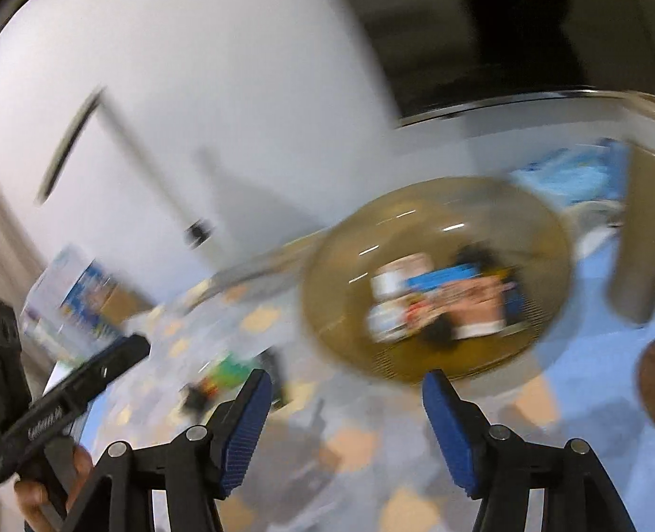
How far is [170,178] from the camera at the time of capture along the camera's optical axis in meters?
0.47

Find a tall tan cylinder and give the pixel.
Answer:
[649,234]

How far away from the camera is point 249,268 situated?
1.542 ft

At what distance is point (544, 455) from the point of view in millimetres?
52

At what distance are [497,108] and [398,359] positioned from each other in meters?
0.39

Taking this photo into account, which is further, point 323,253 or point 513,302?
point 323,253

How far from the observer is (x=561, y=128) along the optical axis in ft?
1.09

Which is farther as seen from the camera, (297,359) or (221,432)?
(297,359)

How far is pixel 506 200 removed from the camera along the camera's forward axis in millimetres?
281

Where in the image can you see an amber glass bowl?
(341, 305)

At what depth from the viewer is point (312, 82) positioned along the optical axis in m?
0.36

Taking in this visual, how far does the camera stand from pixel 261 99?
0.38m

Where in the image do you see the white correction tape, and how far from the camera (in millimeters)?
(386,317), 296 millimeters

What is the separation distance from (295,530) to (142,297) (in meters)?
0.69

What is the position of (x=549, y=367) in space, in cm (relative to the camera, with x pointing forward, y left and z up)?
(18.7, -19.1, -8.3)

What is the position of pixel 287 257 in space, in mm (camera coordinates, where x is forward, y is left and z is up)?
(468, 63, 14)

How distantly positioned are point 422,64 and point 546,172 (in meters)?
0.22

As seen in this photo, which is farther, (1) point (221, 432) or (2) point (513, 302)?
(2) point (513, 302)

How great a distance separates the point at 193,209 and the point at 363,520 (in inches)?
21.08

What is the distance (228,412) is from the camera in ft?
0.27
